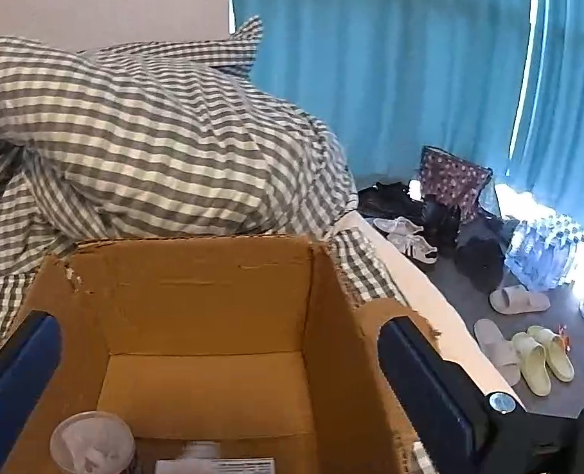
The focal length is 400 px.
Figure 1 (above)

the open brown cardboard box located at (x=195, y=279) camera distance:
352 mm
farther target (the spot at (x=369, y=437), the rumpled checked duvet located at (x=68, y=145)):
The rumpled checked duvet located at (x=68, y=145)
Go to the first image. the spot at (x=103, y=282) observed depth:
338 mm
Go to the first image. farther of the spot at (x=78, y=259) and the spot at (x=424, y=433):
The spot at (x=78, y=259)
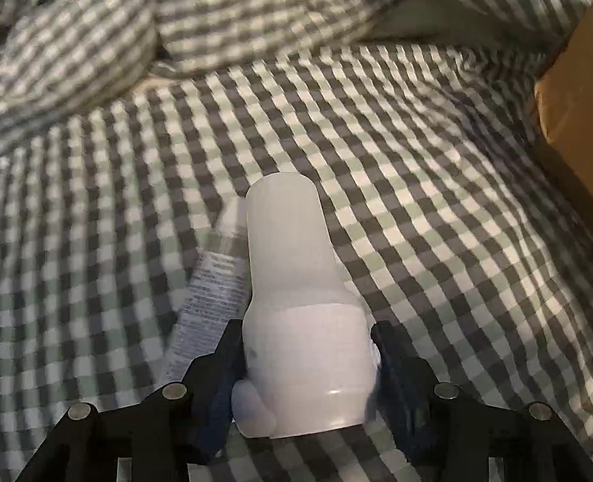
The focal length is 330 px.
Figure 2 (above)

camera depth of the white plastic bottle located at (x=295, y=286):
104 mm
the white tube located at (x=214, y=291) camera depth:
139 mm
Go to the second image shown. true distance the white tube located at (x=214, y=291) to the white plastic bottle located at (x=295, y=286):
50 mm
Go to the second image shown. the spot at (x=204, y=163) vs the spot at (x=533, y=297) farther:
The spot at (x=204, y=163)
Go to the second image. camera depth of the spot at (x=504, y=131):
225 mm
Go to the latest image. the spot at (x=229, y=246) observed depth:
148 mm
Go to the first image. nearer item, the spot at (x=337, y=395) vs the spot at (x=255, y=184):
The spot at (x=337, y=395)
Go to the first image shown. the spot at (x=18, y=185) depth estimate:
455 mm
